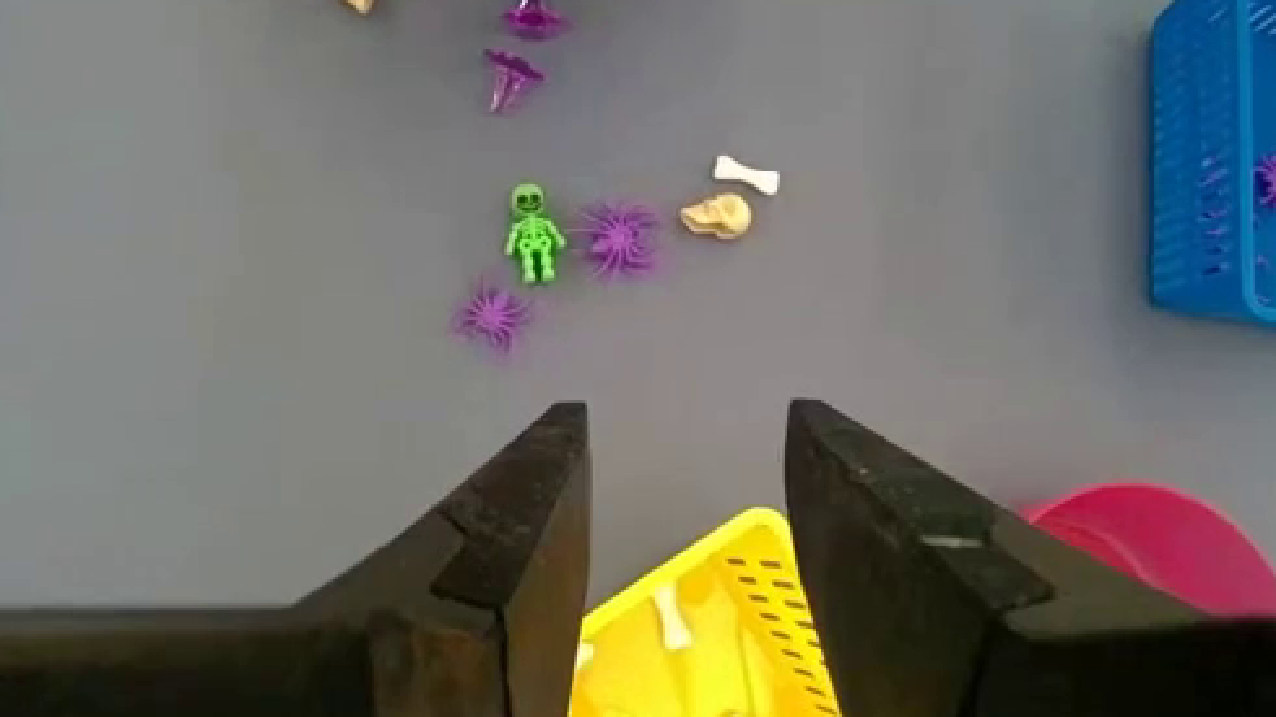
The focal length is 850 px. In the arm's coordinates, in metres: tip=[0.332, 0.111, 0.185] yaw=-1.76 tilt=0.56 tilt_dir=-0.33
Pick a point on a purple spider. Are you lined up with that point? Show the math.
Purple spider: at (617, 227)
Where the gripper would land: (598, 464)
Gap right in the image ~ 0.005 m
Gap up in the image ~ 0.084 m
Image right, in the arm's axes = (cos(yaw), sin(yaw)) = (cos(-1.76), sin(-1.76)) = (-0.188, -0.982)
Image up, in the arm's axes = (-sin(yaw), cos(yaw)) = (0.982, -0.188)
Move = gap right * image right + gap up * image up = 0.005 * (-0.188, -0.982) + 0.084 * (0.982, -0.188) = (0.082, -0.021) m
New position = tip + move = (0.332, 0.111) + (0.082, -0.021) = (0.414, 0.090) m
Distance to move = sqrt(0.082**2 + (-0.021)**2) = 0.085 m
Lined up (within 0.02 m)? 0.085 >= 0.02, so no
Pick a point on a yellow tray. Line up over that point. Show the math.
Yellow tray: at (656, 697)
Where the gripper would land: (598, 464)
Gap right in the image ~ 0.020 m
Gap up in the image ~ -0.077 m
Image right, in the arm's axes = (cos(yaw), sin(yaw)) = (cos(-1.76), sin(-1.76)) = (-0.188, -0.982)
Image up, in the arm's axes = (-sin(yaw), cos(yaw)) = (0.982, -0.188)
Move = gap right * image right + gap up * image up = 0.020 * (-0.188, -0.982) + (-0.077) * (0.982, -0.188) = (-0.079, -0.005) m
New position = tip + move = (0.332, 0.111) + (-0.079, -0.005) = (0.253, 0.106) m
Distance to move = sqrt((-0.079)**2 + (-0.005)**2) = 0.079 m
Lined up already (within 0.02 m)? 0.079 >= 0.02, so no
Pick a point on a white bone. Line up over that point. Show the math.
White bone: at (731, 172)
Where the gripper would land: (598, 464)
Gap right in the image ~ 0.049 m
Gap up in the image ~ 0.107 m
Image right, in the arm's axes = (cos(yaw), sin(yaw)) = (cos(-1.76), sin(-1.76)) = (-0.188, -0.982)
Image up, in the arm's axes = (-sin(yaw), cos(yaw)) = (0.982, -0.188)
Move = gap right * image right + gap up * image up = 0.049 * (-0.188, -0.982) + 0.107 * (0.982, -0.188) = (0.096, -0.068) m
New position = tip + move = (0.332, 0.111) + (0.096, -0.068) = (0.428, 0.043) m
Distance to move = sqrt(0.096**2 + (-0.068)**2) = 0.118 m
Lined up already (within 0.02 m)? 0.118 >= 0.02, so no
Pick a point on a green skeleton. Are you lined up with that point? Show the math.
Green skeleton: at (536, 242)
Where the gripper would land: (598, 464)
Gap right in the image ~ -0.023 m
Gap up in the image ~ 0.075 m
Image right, in the arm's axes = (cos(yaw), sin(yaw)) = (cos(-1.76), sin(-1.76)) = (-0.188, -0.982)
Image up, in the arm's axes = (-sin(yaw), cos(yaw)) = (0.982, -0.188)
Move = gap right * image right + gap up * image up = -0.023 * (-0.188, -0.982) + 0.075 * (0.982, -0.188) = (0.078, 0.008) m
New position = tip + move = (0.332, 0.111) + (0.078, 0.008) = (0.410, 0.119) m
Distance to move = sqrt(0.078**2 + 0.008**2) = 0.078 m
Lined up (within 0.02 m)? 0.078 >= 0.02, so no
